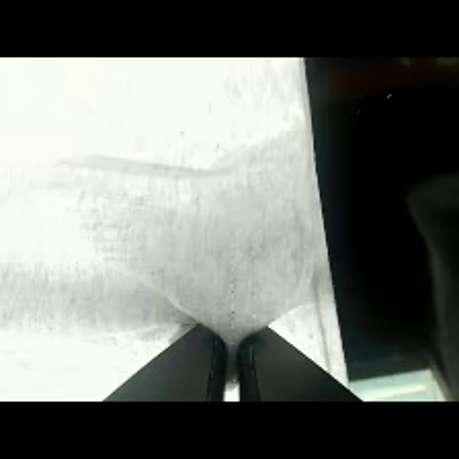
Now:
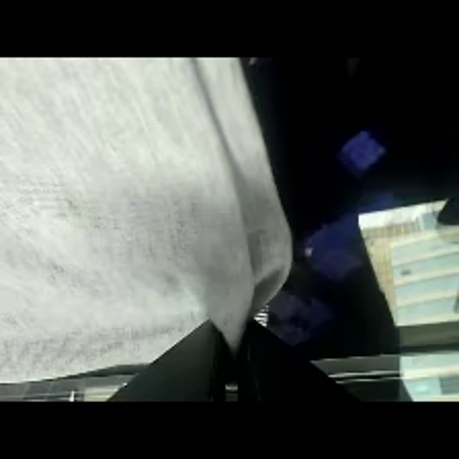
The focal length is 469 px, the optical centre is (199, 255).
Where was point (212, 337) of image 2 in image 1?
on the gripper
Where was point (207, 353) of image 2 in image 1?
on the gripper
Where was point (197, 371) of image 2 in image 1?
on the gripper
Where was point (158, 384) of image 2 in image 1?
on the gripper
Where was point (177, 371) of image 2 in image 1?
on the gripper
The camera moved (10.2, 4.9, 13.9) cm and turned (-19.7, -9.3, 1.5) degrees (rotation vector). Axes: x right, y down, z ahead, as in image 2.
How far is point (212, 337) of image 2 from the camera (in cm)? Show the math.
Same point in image 1: it moves with the camera, so can't triangulate
Estimated depth ≈ 13.7 cm
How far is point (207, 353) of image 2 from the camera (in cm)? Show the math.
Same point in image 1: it moves with the camera, so can't triangulate
Estimated depth ≈ 12.4 cm
